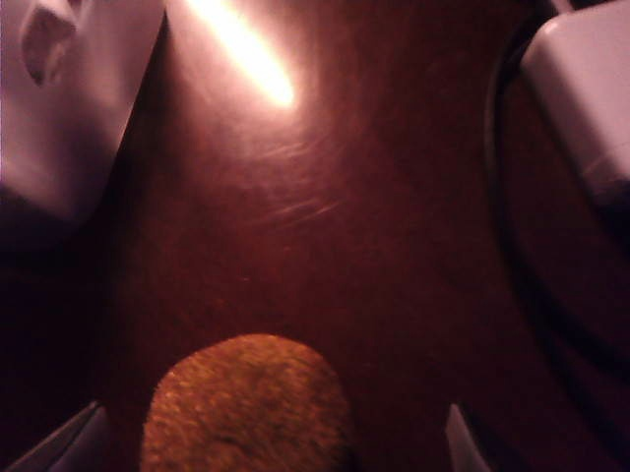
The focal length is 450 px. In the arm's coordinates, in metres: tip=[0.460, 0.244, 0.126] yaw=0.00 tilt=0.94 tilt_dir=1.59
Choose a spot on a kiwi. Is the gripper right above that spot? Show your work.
Kiwi: at (246, 408)
Spot straight below the gripper: (286, 409)
Error right in the picture ~ -0.009 m
Error up in the picture ~ 0.000 m
Picture right, in the arm's axes = (cos(yaw), sin(yaw)) = (cos(0.00), sin(0.00)) = (1.000, 0.000)
Picture up, in the arm's axes = (-sin(yaw), cos(yaw)) = (0.000, 1.000)
Move = error right * picture right + error up * picture up = -0.009 * (1.000, 0.000) + 0.000 * (0.000, 1.000) = (-0.009, 0.000) m
Goal = tip + move = (0.460, 0.244) + (-0.009, 0.000) = (0.451, 0.244) m
Length of the move = sqrt((-0.009)**2 + 0.000**2) = 0.009 m
Lined up (within 0.02 m)? 0.009 < 0.02, so yes
